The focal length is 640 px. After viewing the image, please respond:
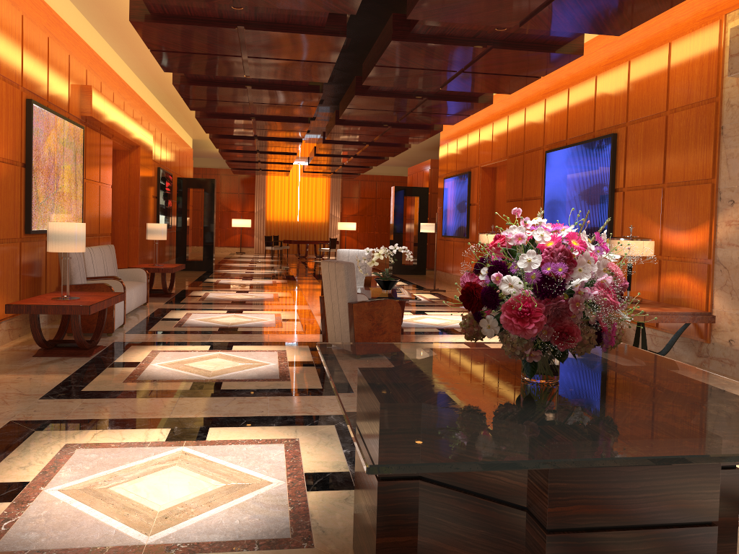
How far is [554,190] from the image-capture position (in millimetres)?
9656

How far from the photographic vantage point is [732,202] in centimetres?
608

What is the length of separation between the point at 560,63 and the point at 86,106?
20.7ft

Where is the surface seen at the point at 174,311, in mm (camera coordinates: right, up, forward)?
(-2856, -876, 9355)

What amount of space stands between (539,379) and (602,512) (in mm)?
658

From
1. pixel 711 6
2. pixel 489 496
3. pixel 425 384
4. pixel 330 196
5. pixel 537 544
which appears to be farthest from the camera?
pixel 330 196

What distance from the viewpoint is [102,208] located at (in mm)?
10148

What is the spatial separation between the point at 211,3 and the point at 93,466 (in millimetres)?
4382

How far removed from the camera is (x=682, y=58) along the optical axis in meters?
6.80

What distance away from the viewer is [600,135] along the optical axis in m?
8.46

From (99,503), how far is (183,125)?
17.4m

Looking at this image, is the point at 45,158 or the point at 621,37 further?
the point at 621,37

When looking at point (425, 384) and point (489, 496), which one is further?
point (425, 384)

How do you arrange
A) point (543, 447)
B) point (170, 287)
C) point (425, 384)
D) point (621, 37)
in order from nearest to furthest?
point (543, 447) → point (425, 384) → point (621, 37) → point (170, 287)

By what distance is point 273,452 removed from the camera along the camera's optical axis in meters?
3.67

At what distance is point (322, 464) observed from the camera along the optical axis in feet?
11.5

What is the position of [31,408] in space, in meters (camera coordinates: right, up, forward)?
(-2.31, -1.08, 4.38)

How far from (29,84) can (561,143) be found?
23.3 ft

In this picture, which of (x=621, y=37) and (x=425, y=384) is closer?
(x=425, y=384)

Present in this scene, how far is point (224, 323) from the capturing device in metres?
8.35

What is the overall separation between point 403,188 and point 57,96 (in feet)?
36.8

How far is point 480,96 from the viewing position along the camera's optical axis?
990 cm

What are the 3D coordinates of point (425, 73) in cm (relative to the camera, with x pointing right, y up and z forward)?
(71, 226, 814)
